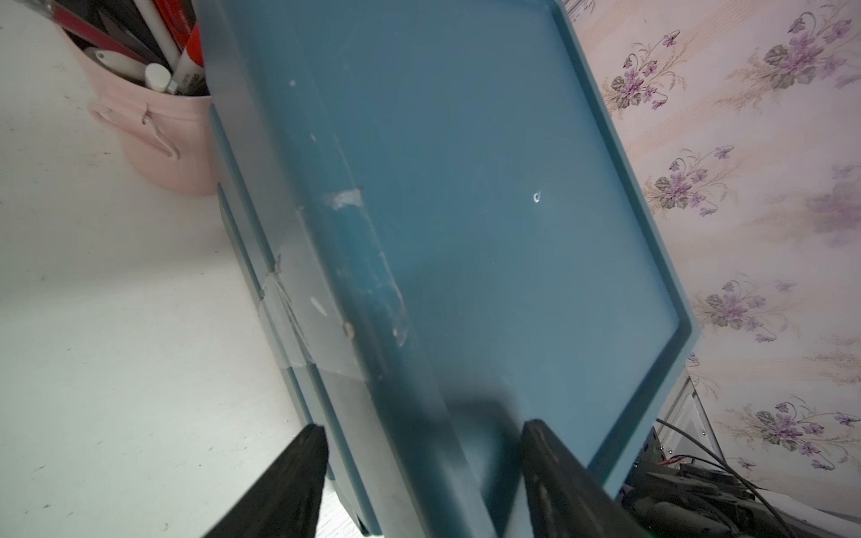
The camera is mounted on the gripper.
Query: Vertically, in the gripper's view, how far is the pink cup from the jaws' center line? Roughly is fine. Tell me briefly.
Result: Looks like 8 cm up.
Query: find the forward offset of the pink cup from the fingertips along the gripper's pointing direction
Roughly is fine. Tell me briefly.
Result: Approximately 13 cm.
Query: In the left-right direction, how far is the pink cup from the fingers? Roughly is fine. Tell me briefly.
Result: Best guess: 15 cm left.
